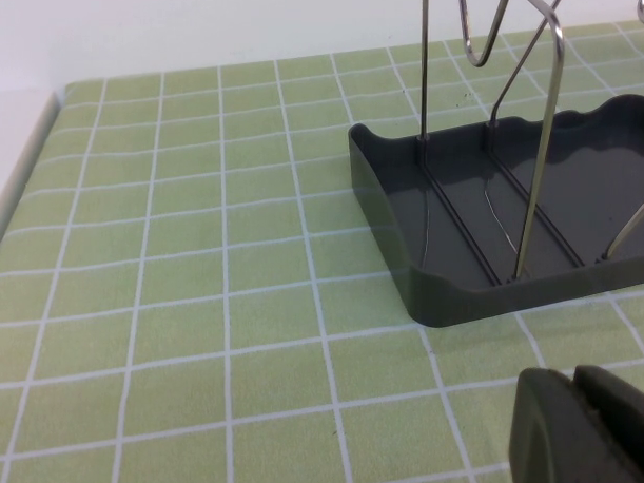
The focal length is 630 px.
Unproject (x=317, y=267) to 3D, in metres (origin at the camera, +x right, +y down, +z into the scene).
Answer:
(-0.002, 0.015, 0.374)

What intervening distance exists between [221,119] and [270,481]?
326 millimetres

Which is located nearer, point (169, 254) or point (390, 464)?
point (390, 464)

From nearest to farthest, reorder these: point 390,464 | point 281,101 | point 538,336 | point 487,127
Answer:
point 390,464 < point 538,336 < point 487,127 < point 281,101

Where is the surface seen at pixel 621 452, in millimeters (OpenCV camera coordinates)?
(38, 27, 82)

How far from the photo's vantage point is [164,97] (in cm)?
55.7

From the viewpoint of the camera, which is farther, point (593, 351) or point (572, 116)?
point (572, 116)

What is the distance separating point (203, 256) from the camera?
15.31 inches

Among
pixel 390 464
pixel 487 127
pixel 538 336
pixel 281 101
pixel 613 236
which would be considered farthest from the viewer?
pixel 281 101

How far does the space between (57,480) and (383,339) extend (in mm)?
165

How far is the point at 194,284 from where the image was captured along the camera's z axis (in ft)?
1.22

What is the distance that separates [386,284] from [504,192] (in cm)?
11.3

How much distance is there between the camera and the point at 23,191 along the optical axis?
0.48 metres

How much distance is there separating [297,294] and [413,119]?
0.20 meters

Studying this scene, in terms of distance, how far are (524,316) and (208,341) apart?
0.17 metres

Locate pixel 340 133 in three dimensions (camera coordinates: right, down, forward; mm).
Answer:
(14, -83, 489)

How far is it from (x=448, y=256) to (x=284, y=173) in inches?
5.61

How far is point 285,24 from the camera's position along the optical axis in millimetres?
572

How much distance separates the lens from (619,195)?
403mm

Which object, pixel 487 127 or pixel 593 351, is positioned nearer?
pixel 593 351

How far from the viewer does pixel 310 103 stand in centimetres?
52.8

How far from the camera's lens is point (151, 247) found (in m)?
0.40

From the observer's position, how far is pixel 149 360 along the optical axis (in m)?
0.33
